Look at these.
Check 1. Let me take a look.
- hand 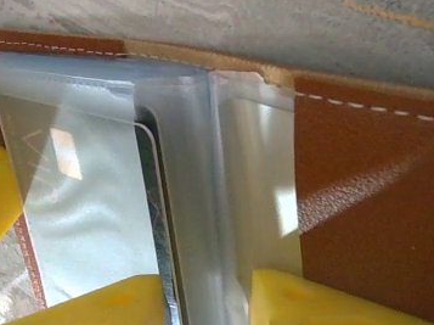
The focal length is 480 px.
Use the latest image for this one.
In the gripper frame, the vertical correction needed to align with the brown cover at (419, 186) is 35 mm up.
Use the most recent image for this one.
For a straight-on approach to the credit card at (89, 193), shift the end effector 26 mm to the left and 10 mm up.
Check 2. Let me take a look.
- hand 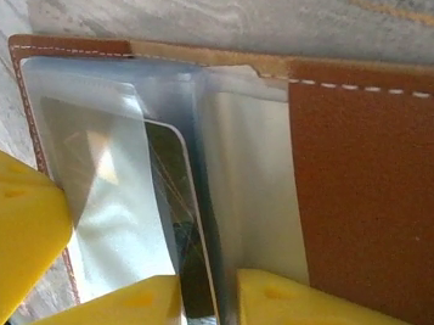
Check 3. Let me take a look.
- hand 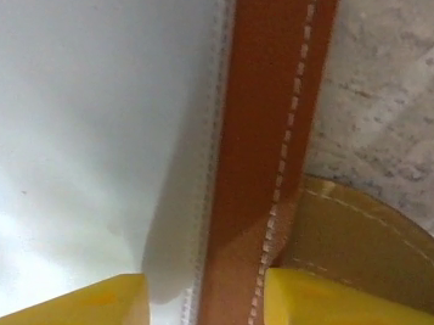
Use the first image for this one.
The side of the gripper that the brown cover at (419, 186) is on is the right.
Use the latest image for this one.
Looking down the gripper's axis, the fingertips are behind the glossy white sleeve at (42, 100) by 8 mm.
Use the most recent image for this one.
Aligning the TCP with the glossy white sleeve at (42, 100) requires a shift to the left.
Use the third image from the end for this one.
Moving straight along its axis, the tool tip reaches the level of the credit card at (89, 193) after 20 mm.
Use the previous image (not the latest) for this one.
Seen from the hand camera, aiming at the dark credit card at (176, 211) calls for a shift up.
